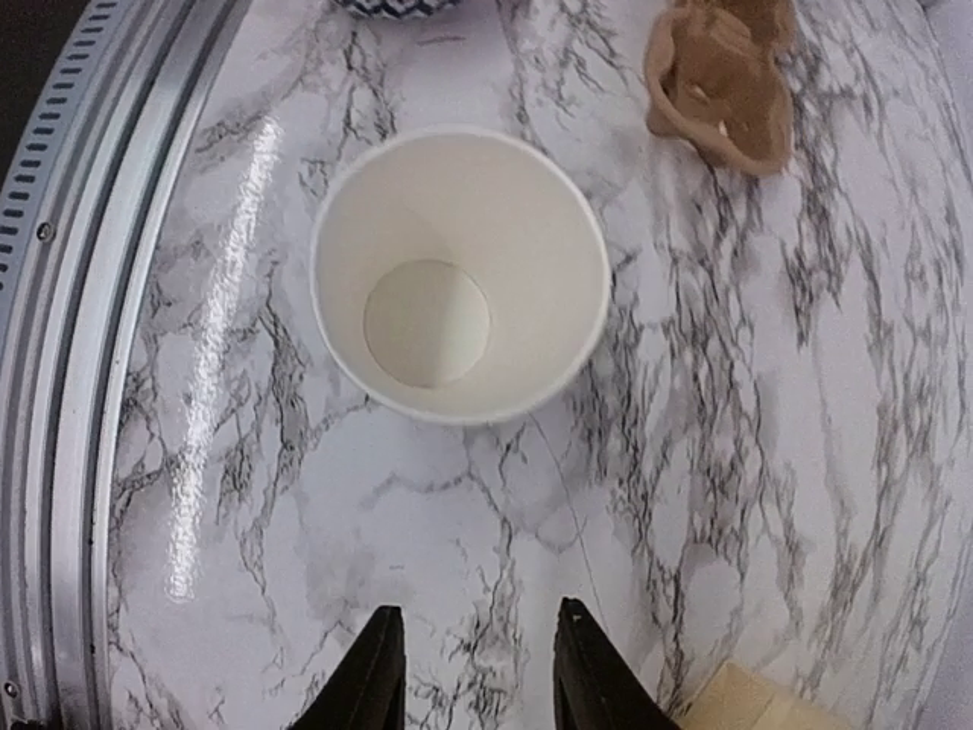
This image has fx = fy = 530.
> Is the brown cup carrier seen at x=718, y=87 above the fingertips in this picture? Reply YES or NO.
YES
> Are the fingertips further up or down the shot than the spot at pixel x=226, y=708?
up
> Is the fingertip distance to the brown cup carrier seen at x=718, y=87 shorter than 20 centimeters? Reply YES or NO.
NO
